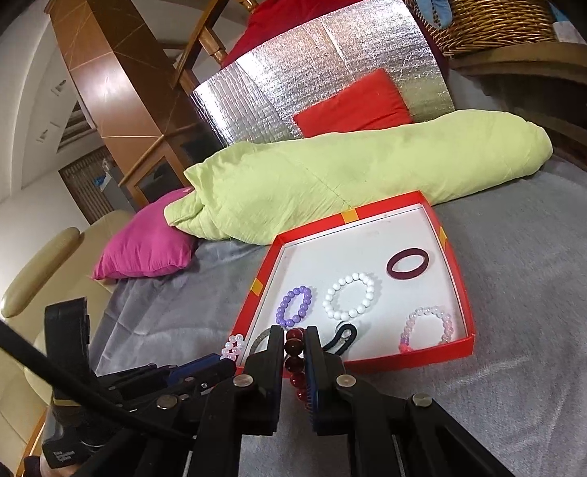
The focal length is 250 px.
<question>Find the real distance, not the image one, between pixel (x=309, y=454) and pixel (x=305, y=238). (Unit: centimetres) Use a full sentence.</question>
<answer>Pixel (x=309, y=454) and pixel (x=305, y=238) are 34.5 centimetres apart.</answer>
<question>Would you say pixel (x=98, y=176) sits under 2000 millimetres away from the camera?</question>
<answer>no</answer>
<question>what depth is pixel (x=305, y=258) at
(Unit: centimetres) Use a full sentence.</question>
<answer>The depth of pixel (x=305, y=258) is 39.7 centimetres.</answer>
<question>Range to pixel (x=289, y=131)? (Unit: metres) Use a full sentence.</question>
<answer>The range from the camera to pixel (x=289, y=131) is 0.971 metres.</answer>
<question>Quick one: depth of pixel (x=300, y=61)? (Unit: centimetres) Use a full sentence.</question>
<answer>The z-distance from the camera to pixel (x=300, y=61) is 78.1 centimetres.</answer>
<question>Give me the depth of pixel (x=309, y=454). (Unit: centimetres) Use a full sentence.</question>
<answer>The estimated depth of pixel (x=309, y=454) from the camera is 14.4 centimetres.</answer>
